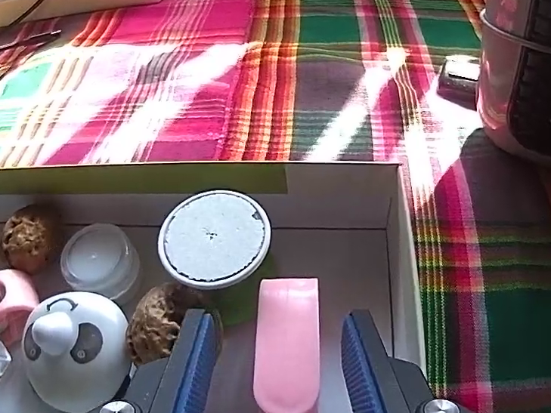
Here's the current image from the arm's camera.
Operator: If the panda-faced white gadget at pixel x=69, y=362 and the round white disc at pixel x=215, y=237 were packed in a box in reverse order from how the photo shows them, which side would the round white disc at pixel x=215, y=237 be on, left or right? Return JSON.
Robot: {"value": "left"}
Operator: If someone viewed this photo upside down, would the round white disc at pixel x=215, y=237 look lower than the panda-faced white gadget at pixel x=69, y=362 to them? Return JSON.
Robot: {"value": "yes"}
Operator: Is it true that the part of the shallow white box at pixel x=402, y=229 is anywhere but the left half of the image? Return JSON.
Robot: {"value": "yes"}
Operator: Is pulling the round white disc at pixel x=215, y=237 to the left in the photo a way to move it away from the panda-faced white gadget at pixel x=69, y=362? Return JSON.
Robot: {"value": "no"}
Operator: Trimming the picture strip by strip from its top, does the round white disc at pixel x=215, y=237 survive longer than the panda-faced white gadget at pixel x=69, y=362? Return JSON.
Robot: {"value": "no"}
